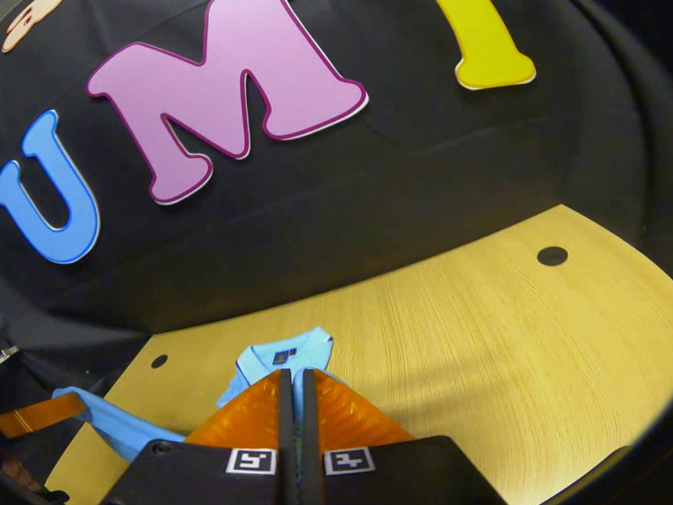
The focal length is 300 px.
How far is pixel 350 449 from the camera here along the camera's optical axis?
6.9 cm

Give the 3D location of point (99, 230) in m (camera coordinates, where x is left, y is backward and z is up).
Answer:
(0.432, -0.398, 0.044)

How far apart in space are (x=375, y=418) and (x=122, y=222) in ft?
1.68

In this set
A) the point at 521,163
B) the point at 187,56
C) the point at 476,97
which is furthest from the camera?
the point at 521,163

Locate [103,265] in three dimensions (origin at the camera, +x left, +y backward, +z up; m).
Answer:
(0.470, -0.447, -0.035)

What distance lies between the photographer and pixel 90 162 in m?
0.33

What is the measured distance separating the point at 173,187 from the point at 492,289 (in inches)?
20.08

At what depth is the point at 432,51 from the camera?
303 millimetres

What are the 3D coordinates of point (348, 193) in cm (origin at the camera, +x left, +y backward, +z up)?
(-1.9, -42.5, 10.0)

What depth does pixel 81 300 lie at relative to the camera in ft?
1.56

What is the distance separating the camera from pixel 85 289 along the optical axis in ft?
1.53

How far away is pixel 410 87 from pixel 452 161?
0.473 ft

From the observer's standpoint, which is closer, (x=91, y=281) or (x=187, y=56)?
(x=187, y=56)

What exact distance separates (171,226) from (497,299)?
0.52m

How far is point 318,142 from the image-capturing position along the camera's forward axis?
1.232 ft

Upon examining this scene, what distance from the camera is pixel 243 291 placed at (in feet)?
1.73

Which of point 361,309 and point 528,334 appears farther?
point 361,309

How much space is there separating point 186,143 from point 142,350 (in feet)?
2.02

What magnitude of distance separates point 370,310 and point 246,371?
0.23 m

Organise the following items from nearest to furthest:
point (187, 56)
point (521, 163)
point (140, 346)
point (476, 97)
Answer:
1. point (187, 56)
2. point (476, 97)
3. point (521, 163)
4. point (140, 346)

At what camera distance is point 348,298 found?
0.51 meters

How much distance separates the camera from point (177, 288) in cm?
50.8

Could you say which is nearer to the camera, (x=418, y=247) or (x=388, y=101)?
(x=388, y=101)
